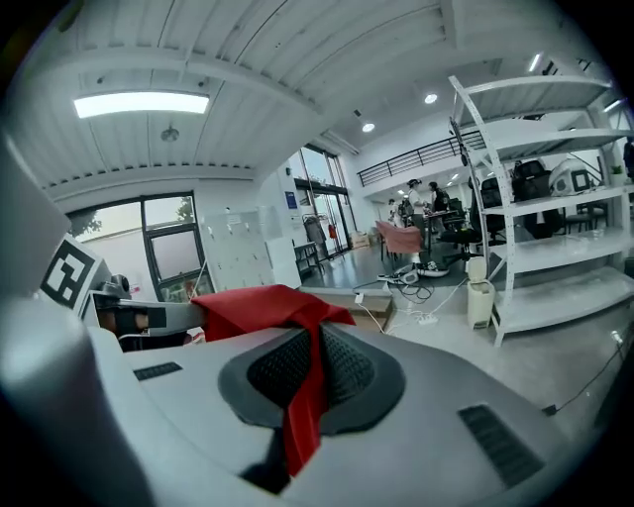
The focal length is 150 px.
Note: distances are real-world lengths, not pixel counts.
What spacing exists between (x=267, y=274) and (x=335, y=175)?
16.778 ft

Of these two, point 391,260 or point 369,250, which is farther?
point 369,250

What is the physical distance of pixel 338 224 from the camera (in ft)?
17.708

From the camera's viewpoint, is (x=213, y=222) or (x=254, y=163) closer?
(x=213, y=222)

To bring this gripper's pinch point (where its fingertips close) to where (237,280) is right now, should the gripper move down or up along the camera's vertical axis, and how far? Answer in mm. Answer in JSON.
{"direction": "down", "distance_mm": 379}

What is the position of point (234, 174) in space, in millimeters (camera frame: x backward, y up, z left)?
(-2414, 1435, 1583)

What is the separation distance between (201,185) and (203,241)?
3.190 feet

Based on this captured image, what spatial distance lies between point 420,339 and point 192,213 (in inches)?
143.16

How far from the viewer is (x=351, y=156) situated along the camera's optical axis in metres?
5.831

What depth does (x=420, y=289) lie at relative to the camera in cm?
139.4

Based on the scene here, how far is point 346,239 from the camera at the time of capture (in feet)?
18.595

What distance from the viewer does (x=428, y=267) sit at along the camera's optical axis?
1.491 meters

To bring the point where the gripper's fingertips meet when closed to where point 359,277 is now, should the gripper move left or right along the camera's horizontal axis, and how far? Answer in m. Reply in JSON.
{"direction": "right", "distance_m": 0.668}

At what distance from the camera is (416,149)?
4.336 metres

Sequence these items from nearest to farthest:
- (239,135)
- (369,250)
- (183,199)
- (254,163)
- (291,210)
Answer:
(239,135), (183,199), (254,163), (291,210), (369,250)

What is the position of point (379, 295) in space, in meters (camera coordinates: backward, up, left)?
(-1.726, -0.552, -0.757)

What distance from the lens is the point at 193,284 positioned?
2.056m

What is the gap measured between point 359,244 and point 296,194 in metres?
3.039

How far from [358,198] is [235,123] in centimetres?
529.4

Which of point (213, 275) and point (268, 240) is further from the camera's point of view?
point (268, 240)

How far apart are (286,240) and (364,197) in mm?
4596

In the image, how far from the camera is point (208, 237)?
176.9 cm

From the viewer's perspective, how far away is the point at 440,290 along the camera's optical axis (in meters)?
1.251

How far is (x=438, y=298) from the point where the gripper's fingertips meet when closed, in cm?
174.1

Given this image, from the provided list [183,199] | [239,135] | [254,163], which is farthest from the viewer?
[254,163]

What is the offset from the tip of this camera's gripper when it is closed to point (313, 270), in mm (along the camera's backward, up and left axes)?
(-3615, -448, 118)

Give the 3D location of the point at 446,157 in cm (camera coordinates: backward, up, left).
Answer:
(-376.2, 326.4, -447.4)
